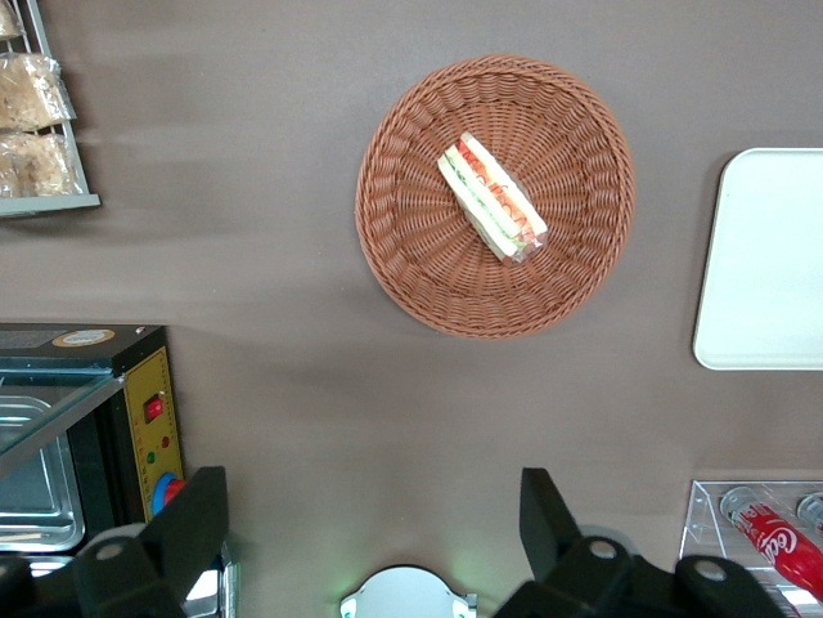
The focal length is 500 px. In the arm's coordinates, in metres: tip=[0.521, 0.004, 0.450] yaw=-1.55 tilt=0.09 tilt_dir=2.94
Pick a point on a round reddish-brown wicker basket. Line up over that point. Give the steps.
Round reddish-brown wicker basket: at (413, 258)
Spot straight below the gripper: (409, 269)
Error right in the image ≈ 0.004 m
Error up in the image ≈ 0.012 m
Image right, in the arm's axes = (cos(yaw), sin(yaw)) = (cos(-1.55), sin(-1.55)) = (0.021, -1.000)
Image up, in the arm's axes = (-sin(yaw), cos(yaw)) = (1.000, 0.021)
Move = error right × image right + error up × image up = 0.004 × (0.021, -1.000) + 0.012 × (1.000, 0.021) = (0.012, -0.004) m
Target = tip + move = (0.521, 0.004) + (0.012, -0.004) = (0.533, 0.000) m
Distance to move = √(0.012² + (-0.004)²) = 0.013 m
Already lined up (within 0.02 m)? 0.013 < 0.02, so yes
